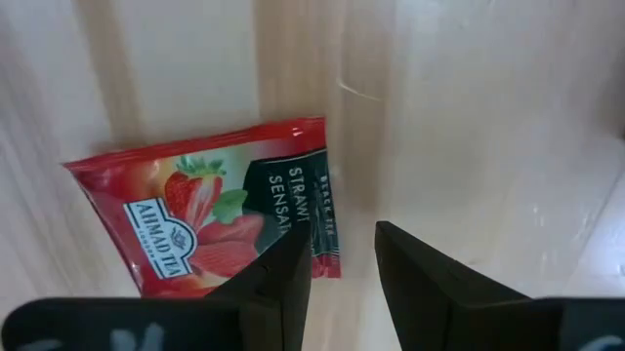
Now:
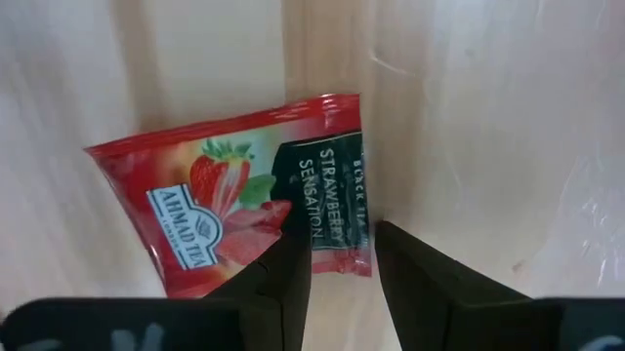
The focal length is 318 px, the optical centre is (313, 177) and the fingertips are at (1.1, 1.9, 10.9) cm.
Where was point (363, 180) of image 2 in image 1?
[330, 194]
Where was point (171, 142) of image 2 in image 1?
[146, 159]
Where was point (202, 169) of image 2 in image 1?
[177, 184]
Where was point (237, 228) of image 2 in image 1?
[211, 240]
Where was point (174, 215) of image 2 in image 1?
[150, 227]
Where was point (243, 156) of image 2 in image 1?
[216, 172]
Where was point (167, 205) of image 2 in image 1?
[143, 217]
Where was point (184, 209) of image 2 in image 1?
[159, 221]
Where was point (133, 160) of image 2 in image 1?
[110, 175]
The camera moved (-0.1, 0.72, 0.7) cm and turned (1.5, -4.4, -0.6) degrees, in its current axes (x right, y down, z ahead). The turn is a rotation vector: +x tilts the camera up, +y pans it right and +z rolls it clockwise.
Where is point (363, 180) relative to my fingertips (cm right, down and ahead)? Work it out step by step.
Same point in image 1: (330, 194)
Lens distortion: small
With the camera's turn undone = (330, 194) rotated by (-1.5, 4.4, 0.6) degrees = (354, 203)
Parallax in y = 203 - 180 = 23 px
Pixels from centre = 203 - 177 = 26 px
Depth = (focal length * move down - pixels from centre * move ahead) / parallax = (318 * 0.72 - 26 * 0.7) / 23 = (228.96 - 18.2) / 23 = 210.76 / 23 = 9.2 cm
Right of the camera = (x - centre x) * depth / focal length = (363 - 313) * 9.2 / 318 = 1.4 cm
Down from the camera = (y - centre y) * depth / focal length = (180 - 177) * 9.2 / 318 = 0.1 cm
From the fingertips = (right, down, depth) - fingertips = (1.4, 0.1, 9.2) - (1.1, 1.9, 10.9) = (0.3, -1.8, -1.7) cm
Would closing now pinch that exact spot? no
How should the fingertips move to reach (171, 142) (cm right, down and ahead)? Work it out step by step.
Same point in image 1: (146, 159)
Lens distortion: small
With the camera's turn undone = (146, 159) rotated by (-1.5, 4.4, 0.6) degrees = (176, 166)
Parallax in y = 166 - 142 = 24 px
Pixels from centre = 166 - 177 = -11 px
Depth = (focal length * move down - pixels from centre * move ahead) / parallax = (318 * 0.72 - (-11) * 0.7) / 24 = (228.96 - (-7.7)) / 24 = 236.66 / 24 = 9.9 cm
Right of the camera = (x - centre x) * depth / focal length = (171 - 313) * 9.9 / 318 = -4.4 cm
Down from the camera = (y - centre y) * depth / focal length = (142 - 177) * 9.9 / 318 = -1.1 cm
From the fingertips = (right, down, depth) - fingertips = (-4.4, -1.1, 9.9) - (1.1, 1.9, 10.9) = (-5.5, -3.0, -1.0) cm
Would closing now pinch that exact spot? no
